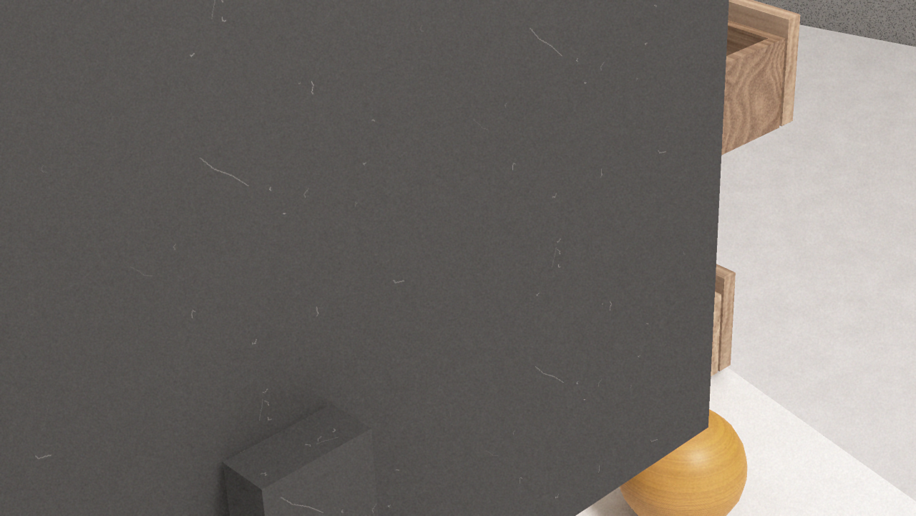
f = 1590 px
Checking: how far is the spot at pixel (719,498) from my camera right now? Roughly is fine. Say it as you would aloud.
Ninety-seven centimetres
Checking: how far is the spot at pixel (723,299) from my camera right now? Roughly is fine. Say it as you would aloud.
One hundred twelve centimetres
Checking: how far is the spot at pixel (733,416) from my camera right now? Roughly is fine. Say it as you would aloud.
One hundred twelve centimetres
